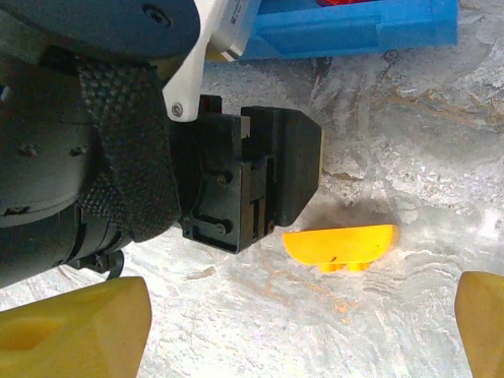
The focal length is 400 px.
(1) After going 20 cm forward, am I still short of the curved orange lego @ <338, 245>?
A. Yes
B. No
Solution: B
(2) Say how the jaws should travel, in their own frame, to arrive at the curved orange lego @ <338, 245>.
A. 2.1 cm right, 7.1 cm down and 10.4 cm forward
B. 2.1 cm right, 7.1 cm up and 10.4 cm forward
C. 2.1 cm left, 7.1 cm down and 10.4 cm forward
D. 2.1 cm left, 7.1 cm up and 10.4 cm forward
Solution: A
